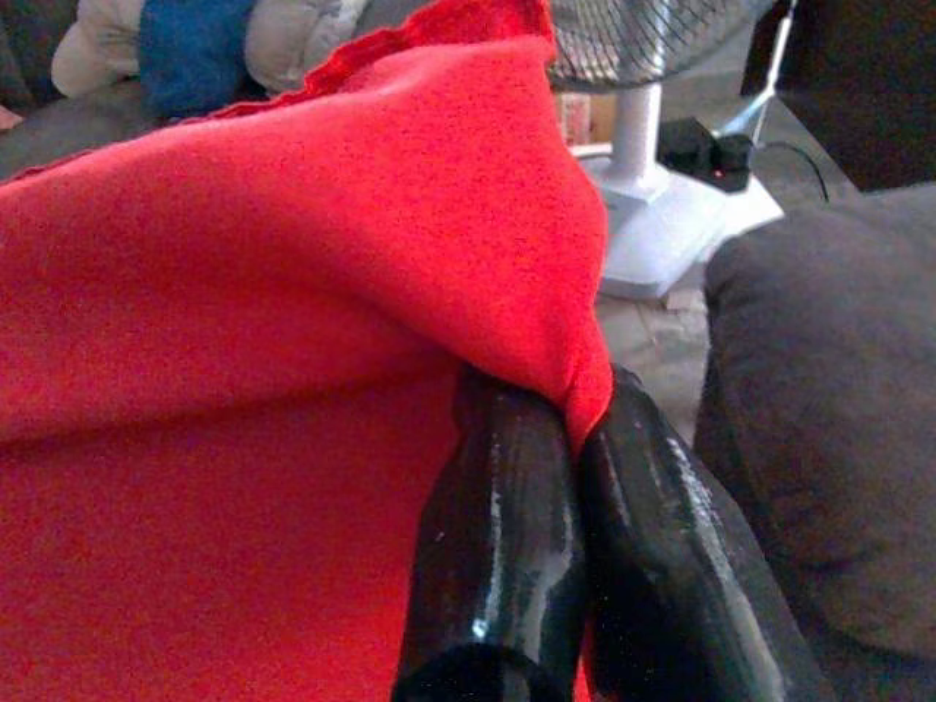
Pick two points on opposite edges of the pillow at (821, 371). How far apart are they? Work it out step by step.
Physical span ≈ 22.9 cm
Edge pixels: (821, 211), (821, 612)
Span in the image = 612 - 211 = 401 px
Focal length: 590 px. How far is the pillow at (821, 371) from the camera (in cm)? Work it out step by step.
Depth = focal length * physical span / span in the image = 590 * 22.9 / 401 = 33.7 cm
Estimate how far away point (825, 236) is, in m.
0.345
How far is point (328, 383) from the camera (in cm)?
9.4
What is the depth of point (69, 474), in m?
0.102
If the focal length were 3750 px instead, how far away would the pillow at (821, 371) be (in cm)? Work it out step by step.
Depth = focal length * physical span / span in the image = 3750 * 22.9 / 401 = 214.2 cm
